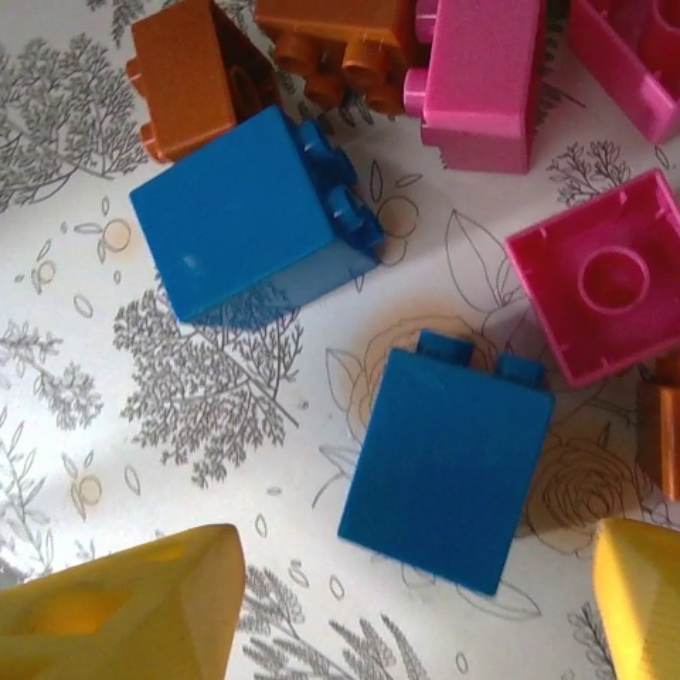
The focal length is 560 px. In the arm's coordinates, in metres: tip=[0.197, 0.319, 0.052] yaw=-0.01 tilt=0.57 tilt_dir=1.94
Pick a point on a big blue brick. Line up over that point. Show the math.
Big blue brick: pixel (456, 432)
Going straight down, the gripper lands at: (427, 539)
Gap right in the image ≈ 0.006 m
Gap up in the image ≈ 0.019 m
Image right, in the arm's axes = (cos(yaw), sin(yaw)) = (cos(-0.01), sin(-0.01)) = (1.000, -0.010)
Image up, in the arm's axes = (-sin(yaw), cos(yaw)) = (0.010, 1.000)
Move = gap right × image right + gap up × image up = 0.006 × (1.000, -0.010) + 0.019 × (0.010, 1.000) = (0.006, 0.019) m
Target = tip + move = (0.197, 0.319) + (0.006, 0.019) = (0.203, 0.338) m
Length of the move = √(0.006² + 0.019²) = 0.01992 m
Lined up before moving (within 0.02 m)? 0.01992 < 0.02, so yes
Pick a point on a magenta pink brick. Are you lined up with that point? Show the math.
Magenta pink brick: pixel (621, 286)
Going straight down, the gripper lands at: (427, 539)
Gap right in the image ≈ 0.037 m
Gap up in the image ≈ 0.046 m
Image right, in the arm's axes = (cos(yaw), sin(yaw)) = (cos(-0.01), sin(-0.01)) = (1.000, -0.010)
Image up, in the arm's axes = (-sin(yaw), cos(yaw)) = (0.010, 1.000)
Move = gap right × image right + gap up × image up = 0.037 × (1.000, -0.010) + 0.046 × (0.010, 1.000) = (0.037, 0.046) m
Target = tip + move = (0.197, 0.319) + (0.037, 0.046) = (0.234, 0.365) m
Length of the move = √(0.037² + 0.046²) = 0.059 m
Lined up (within 0.02 m)? 0.059 ≥ 0.02, so no
